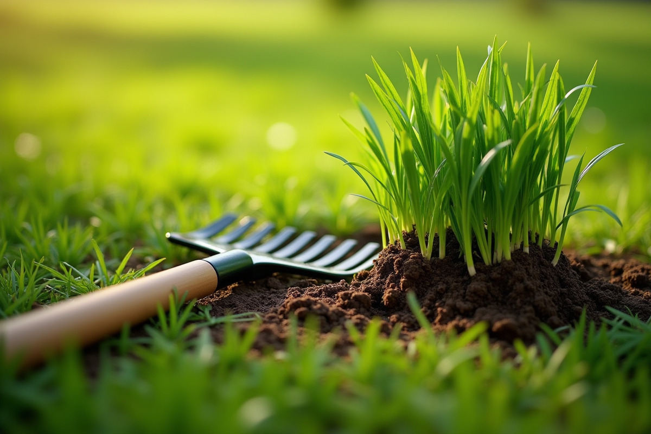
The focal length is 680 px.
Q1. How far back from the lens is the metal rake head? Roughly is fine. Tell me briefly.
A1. Roughly 49 cm from the viewpoint.

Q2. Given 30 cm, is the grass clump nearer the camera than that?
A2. no

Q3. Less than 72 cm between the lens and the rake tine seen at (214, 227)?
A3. yes

